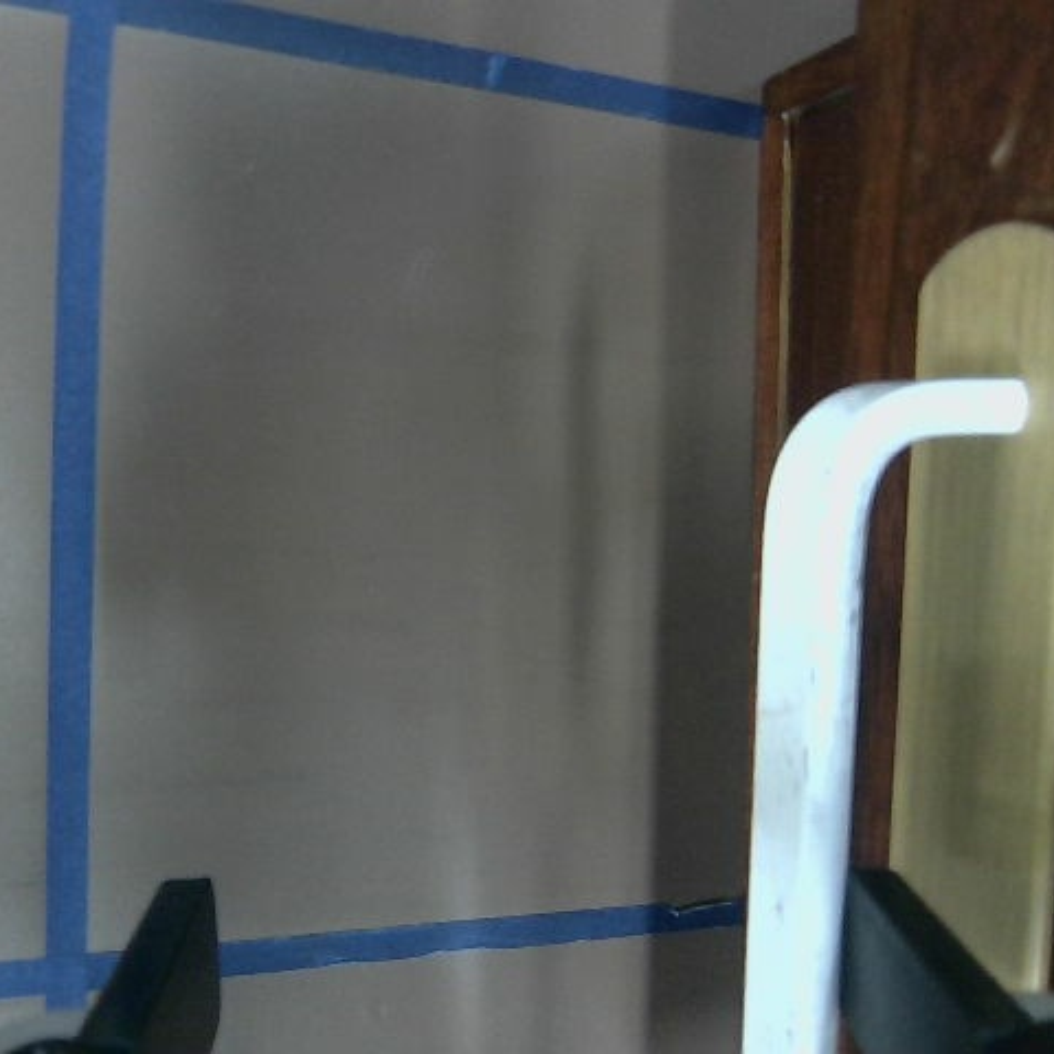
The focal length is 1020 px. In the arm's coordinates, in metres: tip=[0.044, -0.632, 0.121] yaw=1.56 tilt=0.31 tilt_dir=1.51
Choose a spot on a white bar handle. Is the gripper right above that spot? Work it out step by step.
White bar handle: at (809, 727)
Where the gripper would land: (343, 686)
Offset right in the image: about 0.035 m
Offset up in the image: about 0.031 m, ignoring height (the point only appears below the landing spot because of the viewpoint)
Image right, in the arm's axes = (cos(yaw), sin(yaw)) = (cos(1.56), sin(1.56)) = (0.011, 1.000)
Image up, in the arm's axes = (-sin(yaw), cos(yaw)) = (-1.000, 0.011)
Move = offset right * image right + offset up * image up = 0.035 * (0.011, 1.000) + 0.031 * (-1.000, 0.011) = (-0.031, 0.035) m
Target = tip + move = (0.044, -0.632) + (-0.031, 0.035) = (0.013, -0.597) m
Length of the move = sqrt((-0.031)^2 + 0.035^2) = 0.047 m
Lined up (within 0.02 m)? 0.047 >= 0.02, so no
